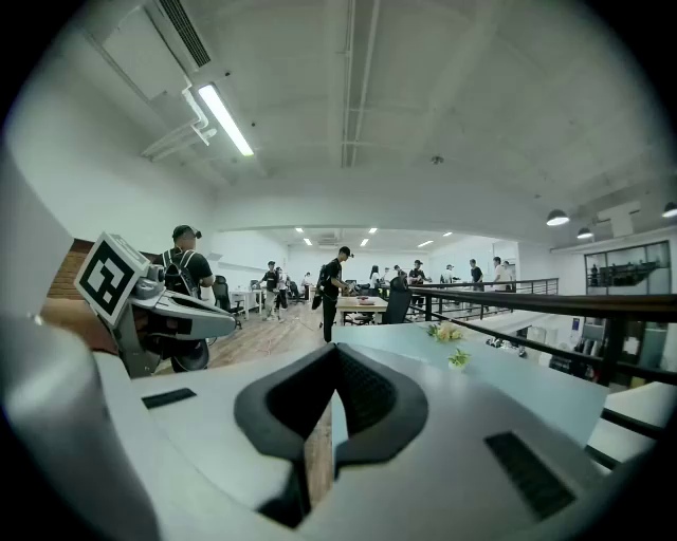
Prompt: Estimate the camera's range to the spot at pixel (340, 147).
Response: 2411 millimetres

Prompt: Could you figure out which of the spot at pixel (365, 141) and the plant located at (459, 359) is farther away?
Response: the spot at pixel (365, 141)

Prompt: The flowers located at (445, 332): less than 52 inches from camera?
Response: yes

